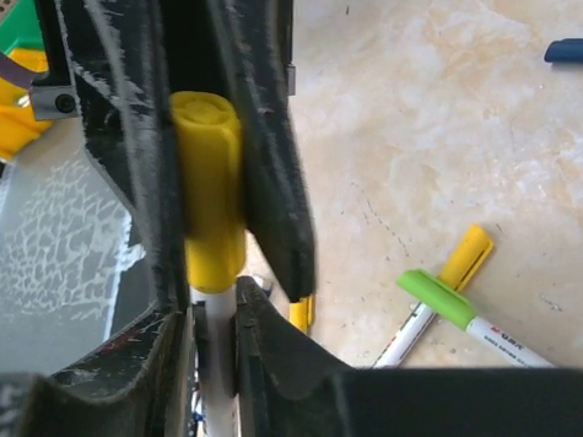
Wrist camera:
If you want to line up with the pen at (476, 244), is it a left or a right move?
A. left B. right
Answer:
B.
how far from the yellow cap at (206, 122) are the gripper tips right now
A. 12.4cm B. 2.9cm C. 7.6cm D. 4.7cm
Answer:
C.
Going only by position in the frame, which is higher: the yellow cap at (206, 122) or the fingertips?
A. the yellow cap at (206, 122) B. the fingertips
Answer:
A.
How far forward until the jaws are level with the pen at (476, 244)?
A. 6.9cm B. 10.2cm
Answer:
A.
